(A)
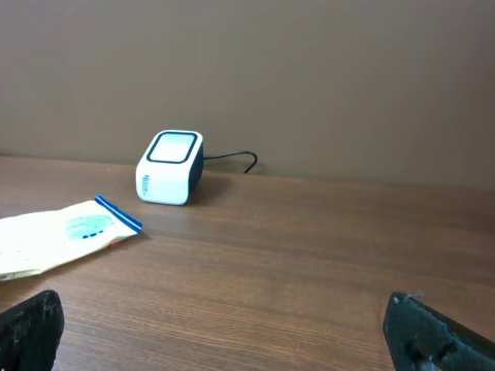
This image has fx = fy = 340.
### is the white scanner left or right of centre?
Left

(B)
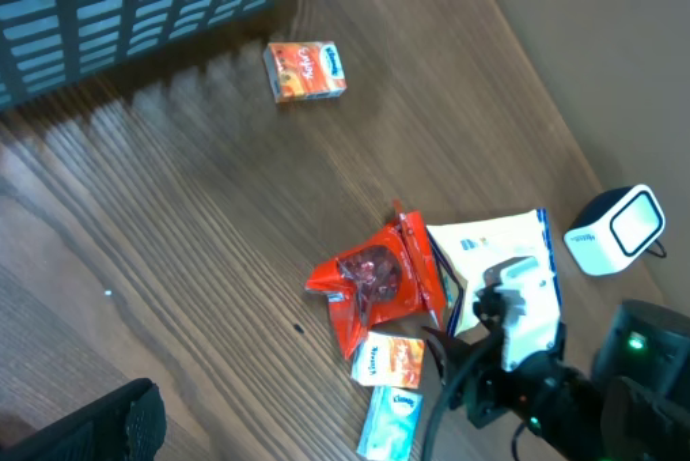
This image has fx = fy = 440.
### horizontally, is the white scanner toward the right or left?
Right

